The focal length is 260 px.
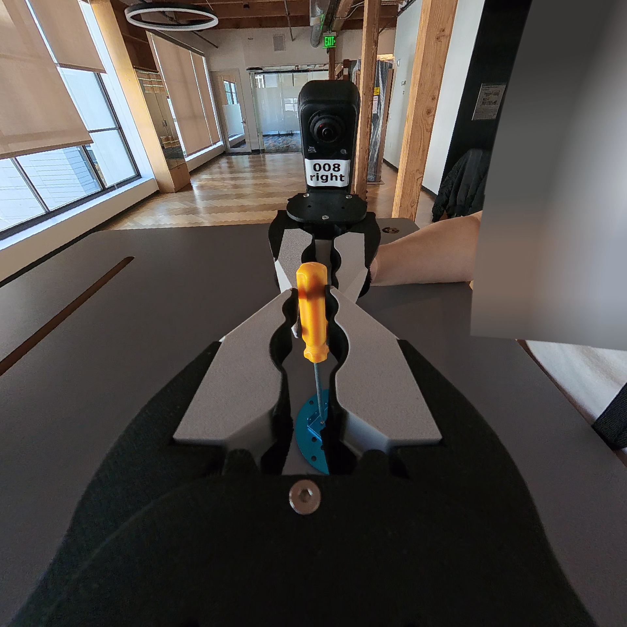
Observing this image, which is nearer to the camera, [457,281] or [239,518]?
[239,518]

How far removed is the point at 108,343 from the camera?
328mm

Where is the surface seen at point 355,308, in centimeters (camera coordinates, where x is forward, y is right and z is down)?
(11.3, 1.8, -0.2)

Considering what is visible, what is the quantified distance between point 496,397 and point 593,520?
93 millimetres

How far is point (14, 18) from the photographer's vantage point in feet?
9.91

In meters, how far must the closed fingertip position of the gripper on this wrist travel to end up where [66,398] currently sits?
0.29

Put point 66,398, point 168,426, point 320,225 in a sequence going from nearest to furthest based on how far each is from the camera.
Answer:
point 168,426, point 320,225, point 66,398

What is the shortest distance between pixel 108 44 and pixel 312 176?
21.636 feet

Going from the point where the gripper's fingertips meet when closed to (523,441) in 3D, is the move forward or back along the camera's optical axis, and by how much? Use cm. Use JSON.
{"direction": "forward", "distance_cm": 6.2}

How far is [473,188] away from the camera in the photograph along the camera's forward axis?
2439mm

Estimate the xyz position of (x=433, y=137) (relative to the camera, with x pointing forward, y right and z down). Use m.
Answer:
(4.610, 2.097, -3.076)

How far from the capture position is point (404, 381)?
79mm

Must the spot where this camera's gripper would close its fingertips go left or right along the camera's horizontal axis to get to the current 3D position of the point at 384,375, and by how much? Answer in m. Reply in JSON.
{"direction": "right", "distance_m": 0.022}

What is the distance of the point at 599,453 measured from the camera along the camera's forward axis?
20.5cm

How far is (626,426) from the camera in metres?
0.21

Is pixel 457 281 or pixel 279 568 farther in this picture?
pixel 457 281

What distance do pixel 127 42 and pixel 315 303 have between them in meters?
6.85

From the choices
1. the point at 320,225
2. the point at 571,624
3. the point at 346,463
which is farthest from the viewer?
the point at 320,225

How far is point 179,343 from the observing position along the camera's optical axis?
0.32 metres

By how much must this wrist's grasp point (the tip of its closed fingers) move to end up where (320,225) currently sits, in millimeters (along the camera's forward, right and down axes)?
(77, 6, -63)

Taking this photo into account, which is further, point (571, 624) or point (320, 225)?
point (320, 225)

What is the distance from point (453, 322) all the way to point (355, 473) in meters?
0.32

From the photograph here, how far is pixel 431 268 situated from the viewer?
14.15 inches

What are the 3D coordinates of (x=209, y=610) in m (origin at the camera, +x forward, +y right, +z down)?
(0.038, -0.015, 0.043)

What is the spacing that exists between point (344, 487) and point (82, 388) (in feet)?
1.11

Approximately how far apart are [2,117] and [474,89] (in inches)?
231.13

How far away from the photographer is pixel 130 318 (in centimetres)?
36.6
